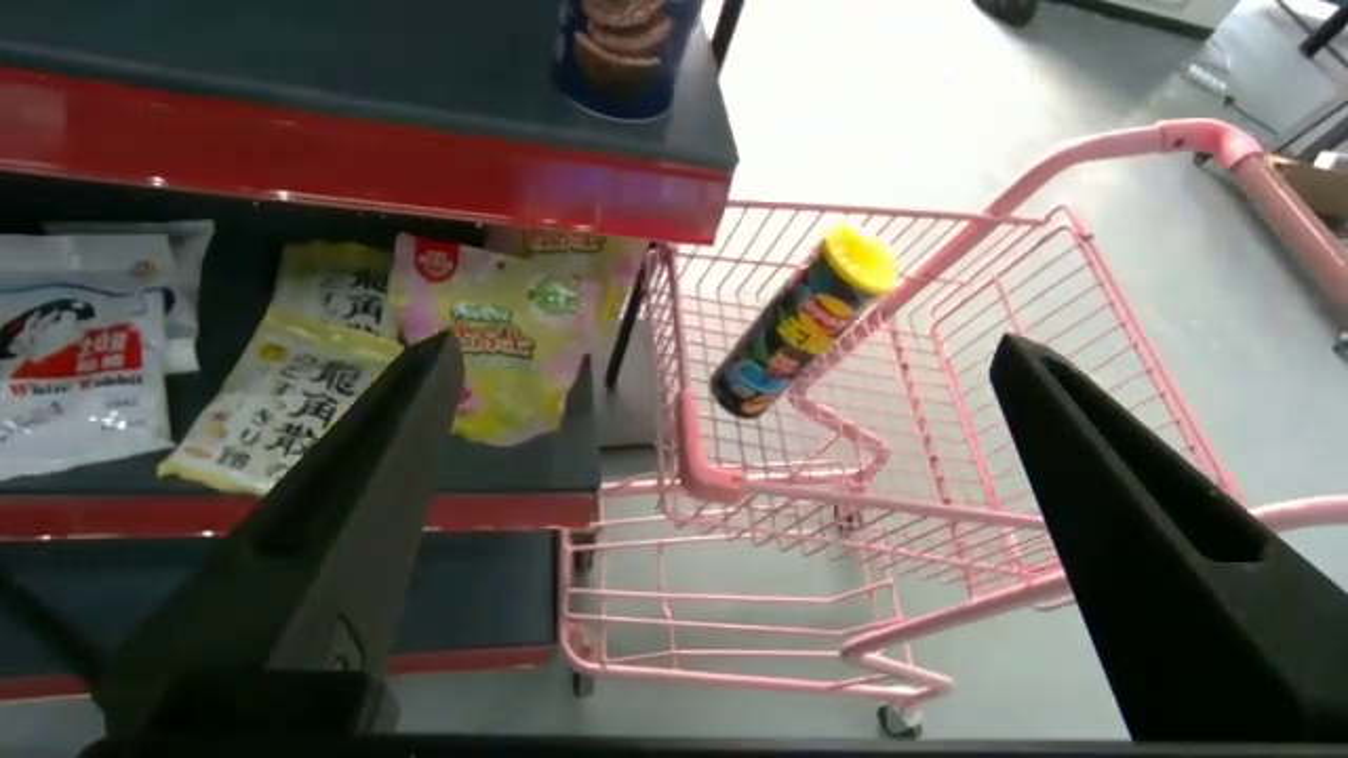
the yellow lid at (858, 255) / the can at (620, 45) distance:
27.5 centimetres
